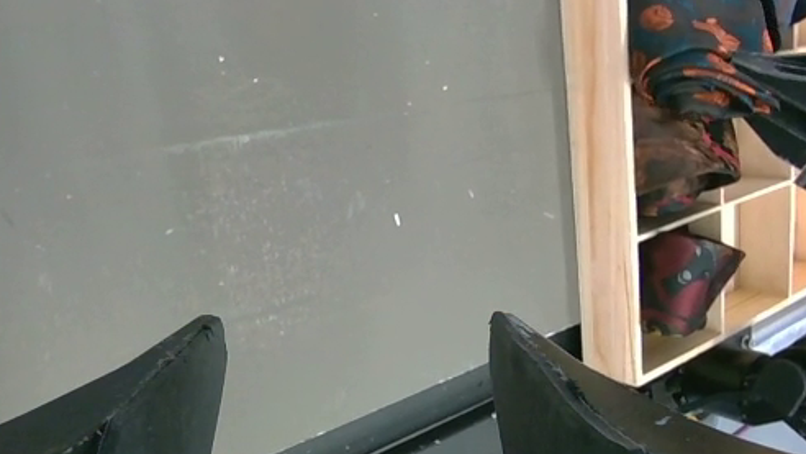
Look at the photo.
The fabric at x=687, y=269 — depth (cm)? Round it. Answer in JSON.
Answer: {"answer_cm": 44}
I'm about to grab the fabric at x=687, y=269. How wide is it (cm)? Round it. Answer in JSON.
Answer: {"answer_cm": 6}
